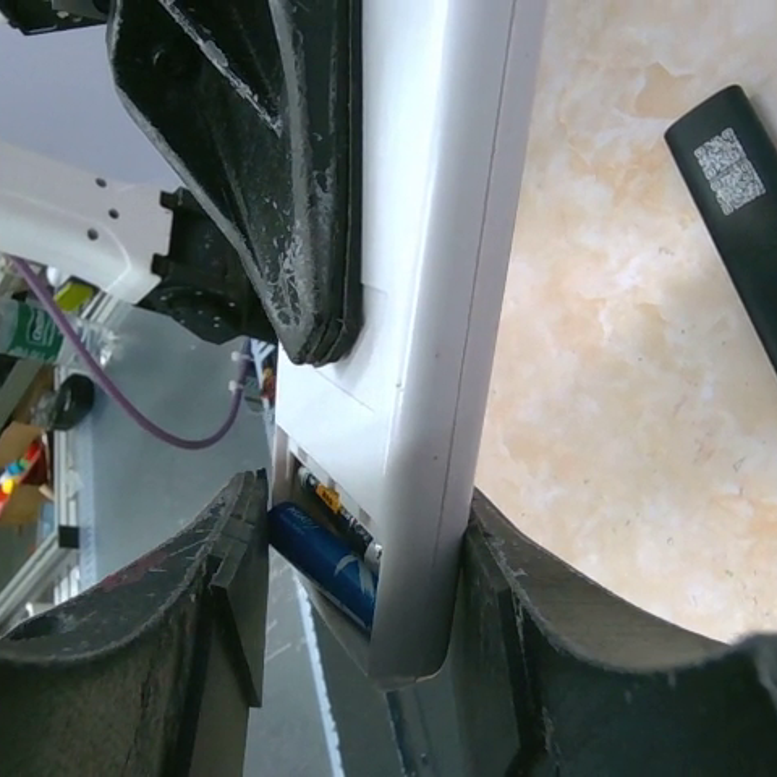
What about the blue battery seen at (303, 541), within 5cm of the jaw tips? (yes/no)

yes

